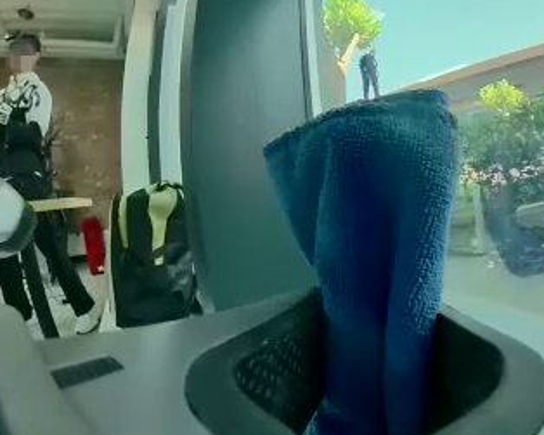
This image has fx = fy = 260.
Pixel (338, 240) has a depth from the camera of 0.06 m.
The blue cloth at (375, 245) has a depth from the camera of 0.06 m.
Pixel (212, 278) has a depth from the camera of 0.23 m.
Pixel (271, 255) has a depth from the camera of 0.26 m.
Pixel (310, 134) has a depth from the camera of 0.07 m.
Pixel (343, 54) has a depth from the camera of 0.24 m.
Pixel (227, 283) appears at a camera distance of 0.24 m.
Pixel (156, 281) lies at roughly 0.75 m from the camera.
